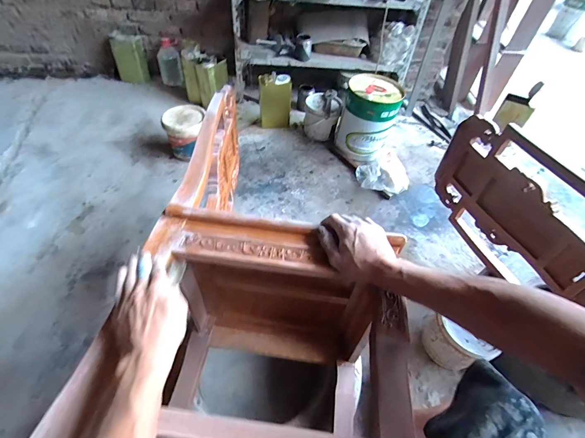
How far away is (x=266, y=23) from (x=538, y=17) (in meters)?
1.406

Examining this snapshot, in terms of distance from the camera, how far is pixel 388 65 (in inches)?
66.95

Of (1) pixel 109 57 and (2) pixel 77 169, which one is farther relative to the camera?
(1) pixel 109 57

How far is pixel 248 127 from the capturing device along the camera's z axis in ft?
5.595

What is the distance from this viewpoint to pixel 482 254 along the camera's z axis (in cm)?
105.6

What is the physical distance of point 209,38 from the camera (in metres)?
1.836

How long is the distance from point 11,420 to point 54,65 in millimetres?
1931

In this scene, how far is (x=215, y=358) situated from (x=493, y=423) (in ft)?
2.354

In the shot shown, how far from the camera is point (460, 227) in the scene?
1169 millimetres

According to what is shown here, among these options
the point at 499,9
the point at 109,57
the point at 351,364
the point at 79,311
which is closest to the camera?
the point at 351,364

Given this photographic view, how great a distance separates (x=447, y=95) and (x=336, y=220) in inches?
73.58

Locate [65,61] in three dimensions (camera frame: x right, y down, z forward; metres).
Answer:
(-1.357, -0.944, 1.881)

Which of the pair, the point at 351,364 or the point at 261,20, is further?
the point at 261,20

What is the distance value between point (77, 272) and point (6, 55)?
1.605 meters

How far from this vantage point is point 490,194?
1.010 meters

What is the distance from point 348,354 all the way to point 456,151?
2.654 feet

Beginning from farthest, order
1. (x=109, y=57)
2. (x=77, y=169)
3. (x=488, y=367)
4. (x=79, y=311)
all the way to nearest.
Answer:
(x=109, y=57) → (x=77, y=169) → (x=79, y=311) → (x=488, y=367)

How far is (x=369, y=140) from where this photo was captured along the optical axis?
1.497m

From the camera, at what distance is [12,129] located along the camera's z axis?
1.531m

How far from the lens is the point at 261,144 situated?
63.80 inches

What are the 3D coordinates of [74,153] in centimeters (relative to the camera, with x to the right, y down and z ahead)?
(-102.2, -30.7, 147.4)

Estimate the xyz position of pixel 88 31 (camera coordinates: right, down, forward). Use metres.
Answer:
(-1.155, -1.064, 1.780)
